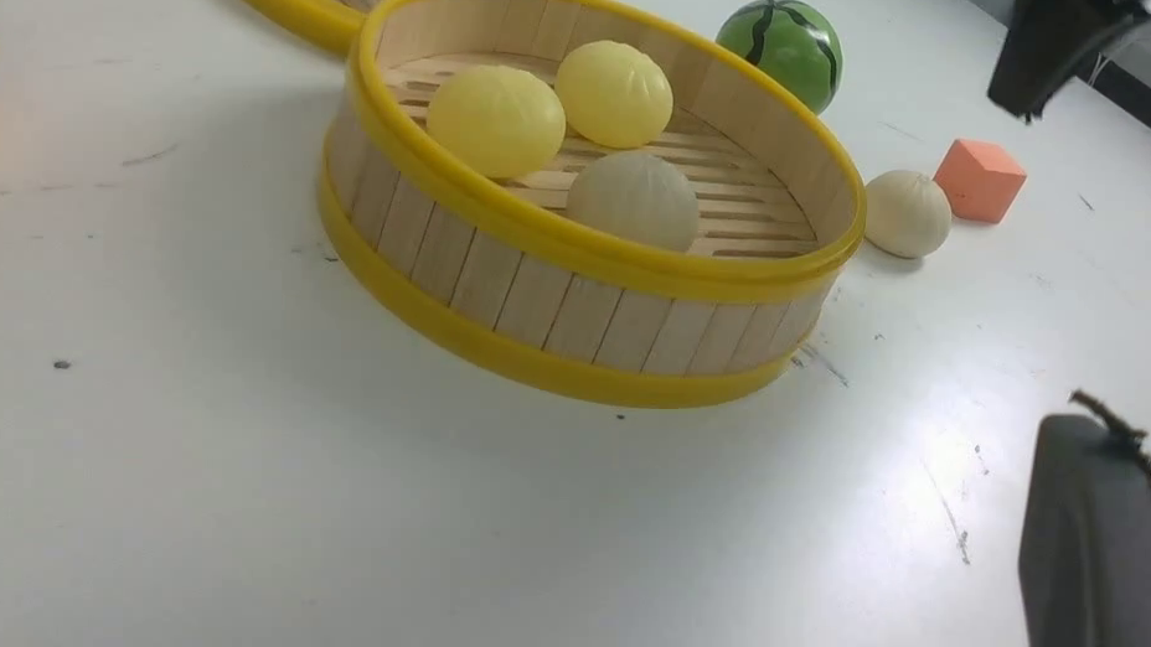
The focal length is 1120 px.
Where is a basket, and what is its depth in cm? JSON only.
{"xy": [607, 320], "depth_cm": 39.4}
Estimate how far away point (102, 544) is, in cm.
29.4
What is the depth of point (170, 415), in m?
0.335
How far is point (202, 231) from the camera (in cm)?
40.6
